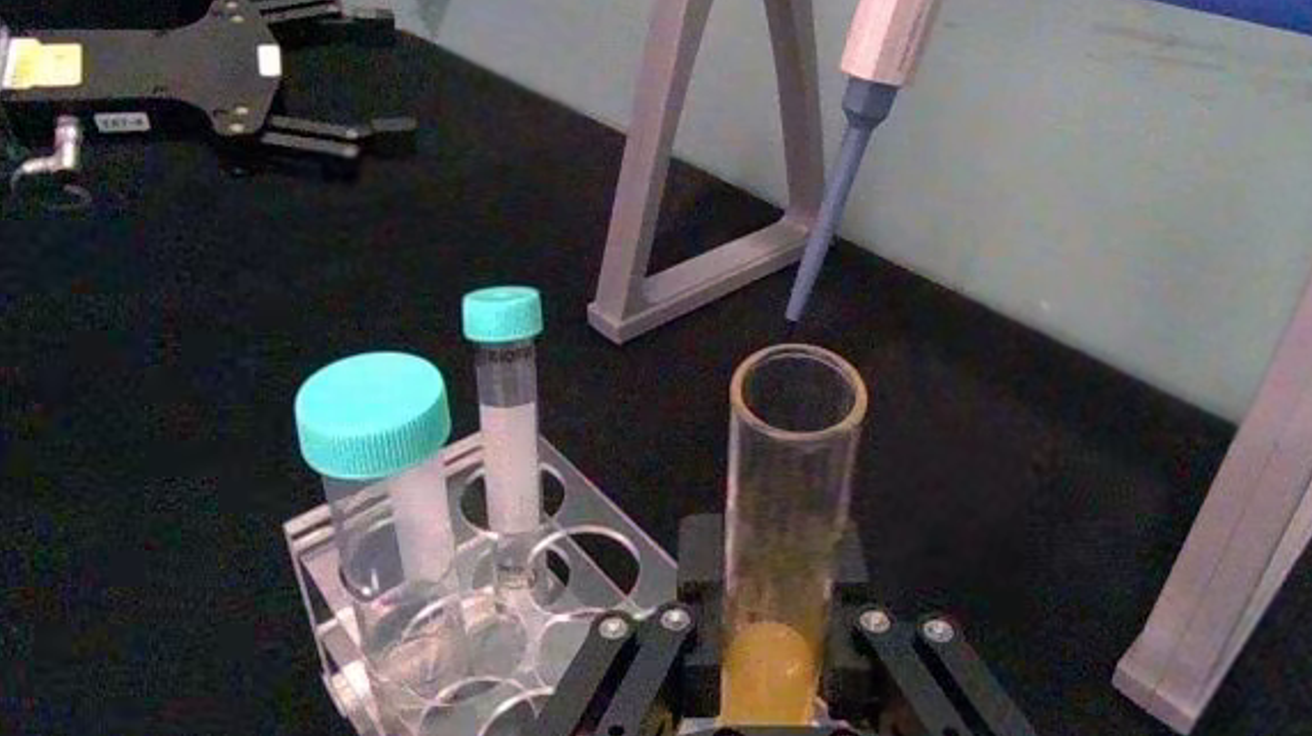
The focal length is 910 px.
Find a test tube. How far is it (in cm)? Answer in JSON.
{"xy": [498, 315], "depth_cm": 24.8}
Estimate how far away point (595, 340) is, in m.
0.450
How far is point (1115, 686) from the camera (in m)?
0.293
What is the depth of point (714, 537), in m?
0.149
